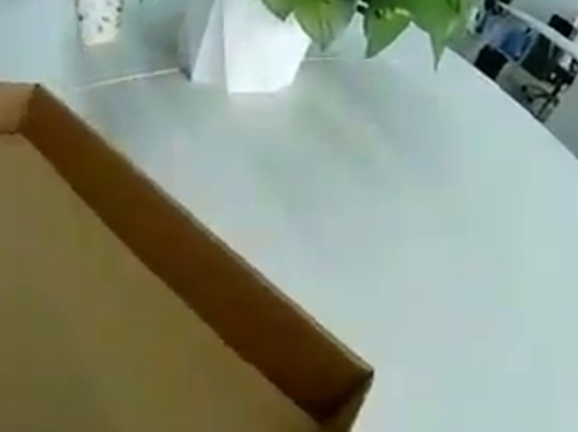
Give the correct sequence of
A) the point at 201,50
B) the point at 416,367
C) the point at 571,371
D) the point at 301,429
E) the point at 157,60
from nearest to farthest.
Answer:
the point at 301,429 → the point at 416,367 → the point at 571,371 → the point at 201,50 → the point at 157,60

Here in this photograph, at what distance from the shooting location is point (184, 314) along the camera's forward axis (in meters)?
0.198

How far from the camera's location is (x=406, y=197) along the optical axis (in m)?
0.343

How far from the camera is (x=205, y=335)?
193 millimetres

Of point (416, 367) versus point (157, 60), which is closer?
point (416, 367)

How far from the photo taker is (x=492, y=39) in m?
3.290

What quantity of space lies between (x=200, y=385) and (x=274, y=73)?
314mm

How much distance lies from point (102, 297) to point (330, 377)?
0.116m

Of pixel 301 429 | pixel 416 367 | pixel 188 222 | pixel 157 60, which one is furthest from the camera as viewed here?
pixel 157 60

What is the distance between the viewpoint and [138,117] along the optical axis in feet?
1.096

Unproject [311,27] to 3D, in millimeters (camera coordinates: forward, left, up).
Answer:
(292, -16, 149)

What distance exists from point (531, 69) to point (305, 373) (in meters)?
4.213

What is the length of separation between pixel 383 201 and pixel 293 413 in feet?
0.671

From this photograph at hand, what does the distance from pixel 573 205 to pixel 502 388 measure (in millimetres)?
350

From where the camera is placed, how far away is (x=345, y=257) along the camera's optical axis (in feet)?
0.915

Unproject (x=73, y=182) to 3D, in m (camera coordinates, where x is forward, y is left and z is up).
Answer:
(0.234, 0.139, 0.026)

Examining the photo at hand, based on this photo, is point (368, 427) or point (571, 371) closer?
point (368, 427)

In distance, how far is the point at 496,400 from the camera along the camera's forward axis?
225 millimetres

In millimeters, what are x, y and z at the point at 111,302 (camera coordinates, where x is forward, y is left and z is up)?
(179, 87, -40)

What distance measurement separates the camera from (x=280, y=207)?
297mm

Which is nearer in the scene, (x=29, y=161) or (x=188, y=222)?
(x=188, y=222)

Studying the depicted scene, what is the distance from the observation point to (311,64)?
48.6cm

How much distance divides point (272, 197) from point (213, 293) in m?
0.121
